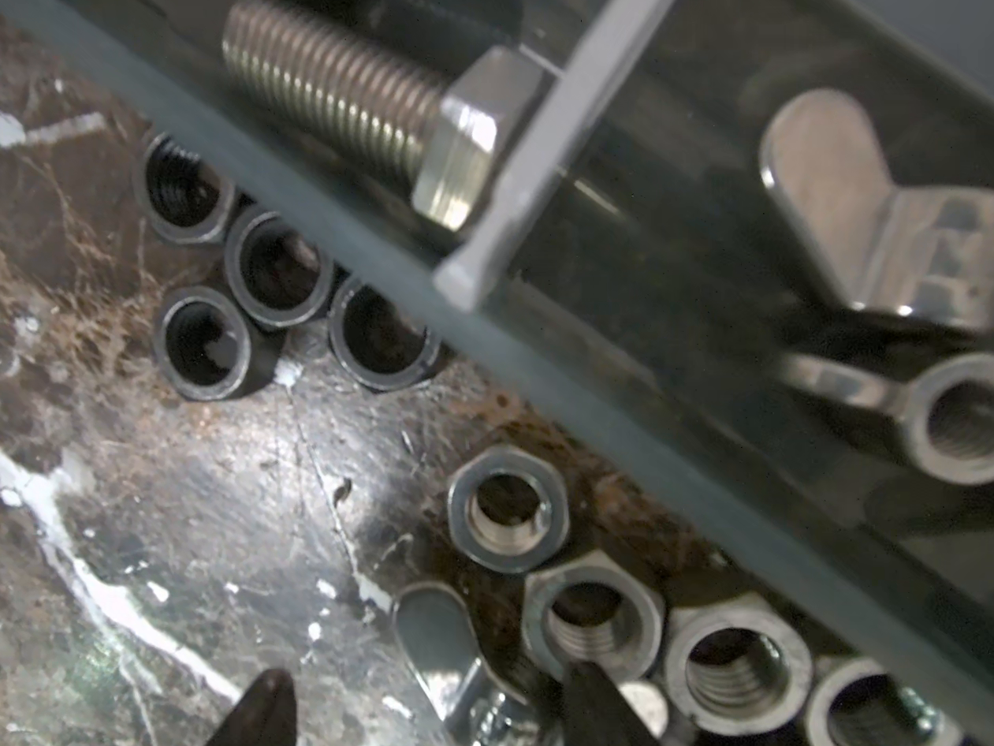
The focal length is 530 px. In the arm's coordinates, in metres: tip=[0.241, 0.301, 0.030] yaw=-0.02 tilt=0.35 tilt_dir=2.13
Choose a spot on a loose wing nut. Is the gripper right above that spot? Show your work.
Loose wing nut: pixel (458, 676)
Where the gripper would land: (433, 666)
Offset right in the picture: about 0.005 m
Offset up in the picture: about -0.001 m
Picture right, in the arm's axes = (cos(yaw), sin(yaw)) = (cos(-0.02), sin(-0.02)) = (1.000, -0.020)
Picture up, in the arm's axes = (-sin(yaw), cos(yaw)) = (0.020, 1.000)
Move = offset right * picture right + offset up * picture up = 0.005 * (1.000, -0.020) + (-0.001) * (0.020, 1.000) = (0.005, -0.001) m
Target = tip + move = (0.241, 0.301) + (0.005, -0.001) = (0.246, 0.300) m
Length of the move = sqrt(0.005^2 + (-0.001)^2) = 0.005 m
Lined up (within 0.02 m)? 0.005 < 0.02, so yes
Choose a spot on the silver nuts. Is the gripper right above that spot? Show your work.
Silver nuts: pixel (506, 508)
Where the gripper would land: (433, 666)
Offset right in the picture: about 0.013 m
Offset up in the picture: about 0.026 m
Picture right, in the arm's axes = (cos(yaw), sin(yaw)) = (cos(-0.02), sin(-0.02)) = (1.000, -0.020)
Picture up, in the arm's axes = (-sin(yaw), cos(yaw)) = (0.020, 1.000)
Move = offset right * picture right + offset up * picture up = 0.013 * (1.000, -0.020) + 0.026 * (0.020, 1.000) = (0.014, 0.026) m
Target = tip + move = (0.241, 0.301) + (0.014, 0.026) = (0.255, 0.327) m
Length of the move = sqrt(0.014^2 + 0.026^2) = 0.030 m
Lined up (within 0.02 m)? 0.030 >= 0.02, so no
